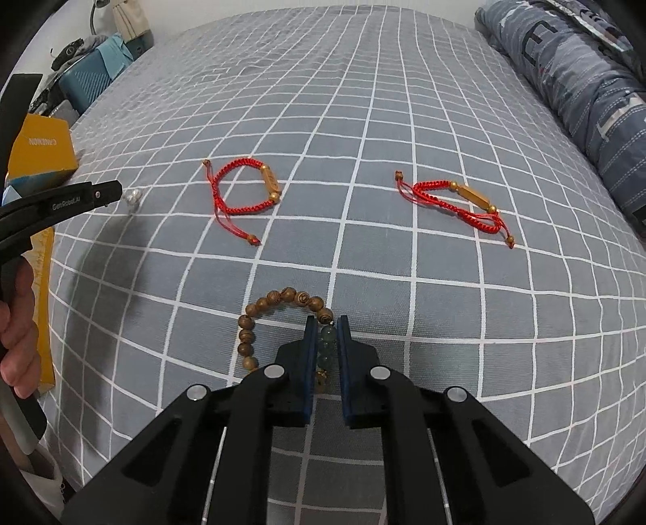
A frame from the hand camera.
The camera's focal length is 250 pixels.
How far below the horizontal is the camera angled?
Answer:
62 degrees.
